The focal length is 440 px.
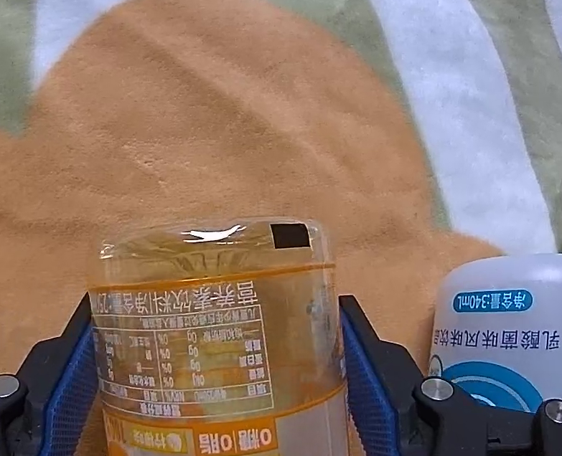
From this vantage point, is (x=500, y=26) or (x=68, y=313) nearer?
(x=68, y=313)

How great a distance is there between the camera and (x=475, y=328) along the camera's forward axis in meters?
0.11

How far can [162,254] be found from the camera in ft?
0.25

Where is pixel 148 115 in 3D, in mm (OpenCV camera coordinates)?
(-39, -33, 123)

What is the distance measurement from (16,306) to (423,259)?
0.411 ft

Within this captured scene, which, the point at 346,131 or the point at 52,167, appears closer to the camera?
the point at 52,167

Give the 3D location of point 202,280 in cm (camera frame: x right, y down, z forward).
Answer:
(-1.4, 0.9, 7.6)

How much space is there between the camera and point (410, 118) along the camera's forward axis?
15.0 centimetres

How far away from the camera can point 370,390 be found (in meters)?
0.08

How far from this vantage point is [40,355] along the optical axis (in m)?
0.08

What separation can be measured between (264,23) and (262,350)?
0.11m

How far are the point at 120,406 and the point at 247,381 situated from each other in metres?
0.03

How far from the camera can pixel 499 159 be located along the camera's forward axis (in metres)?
0.16

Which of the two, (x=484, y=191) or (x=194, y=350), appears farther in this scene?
(x=484, y=191)

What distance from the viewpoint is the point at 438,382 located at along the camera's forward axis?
0.08 m

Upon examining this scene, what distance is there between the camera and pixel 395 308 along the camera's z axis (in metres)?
0.14

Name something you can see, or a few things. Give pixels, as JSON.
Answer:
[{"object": "clear orange-labelled cup", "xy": [222, 398]}]
